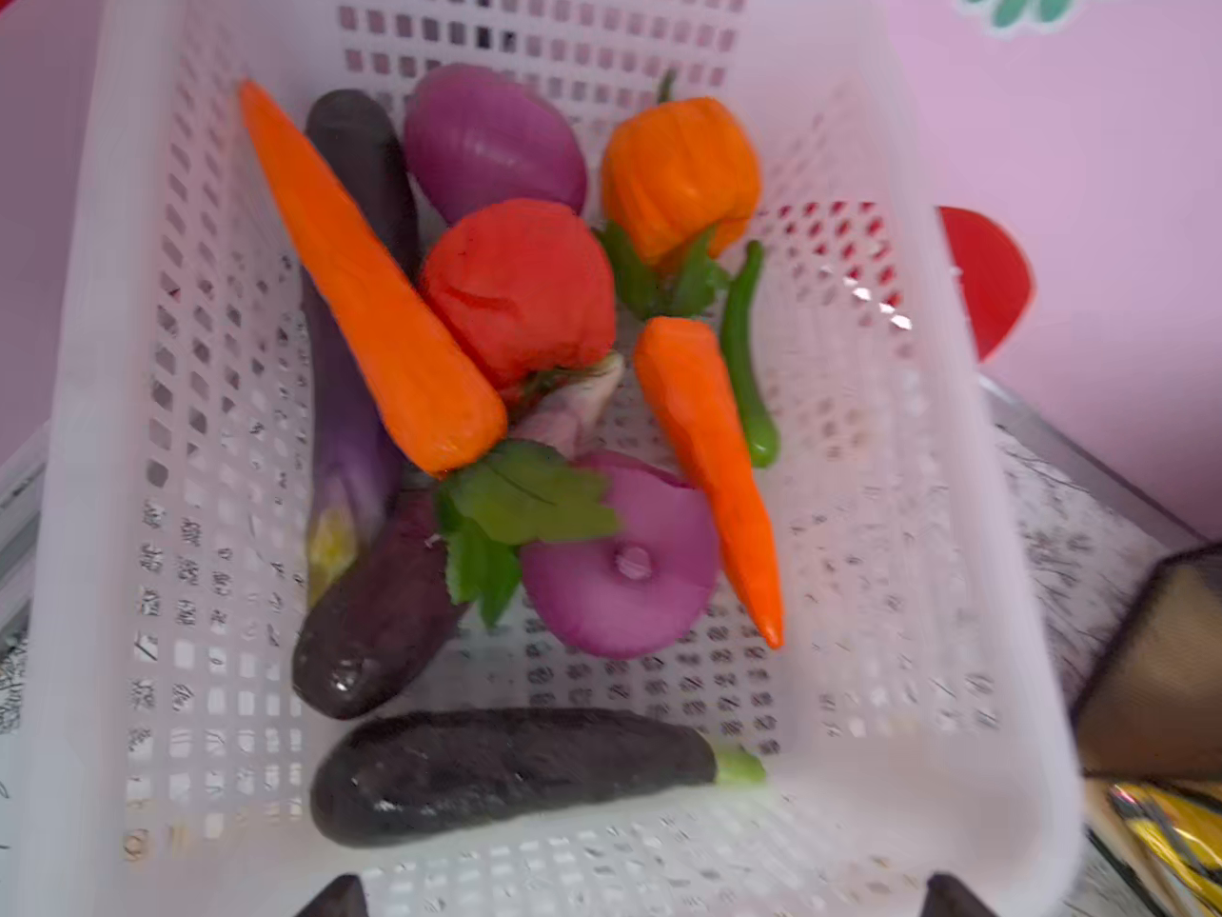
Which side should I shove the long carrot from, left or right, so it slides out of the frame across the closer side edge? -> Right.
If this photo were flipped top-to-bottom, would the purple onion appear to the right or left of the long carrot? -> Right.
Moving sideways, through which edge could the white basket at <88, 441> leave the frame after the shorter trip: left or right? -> Left.
